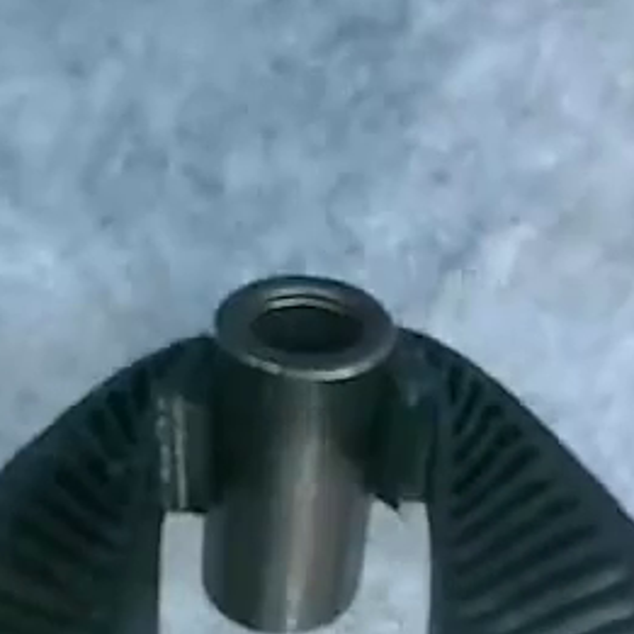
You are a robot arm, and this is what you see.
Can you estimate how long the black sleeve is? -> 1.6 in.
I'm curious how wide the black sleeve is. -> 0.7 in.
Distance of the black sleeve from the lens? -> 4.4 in.
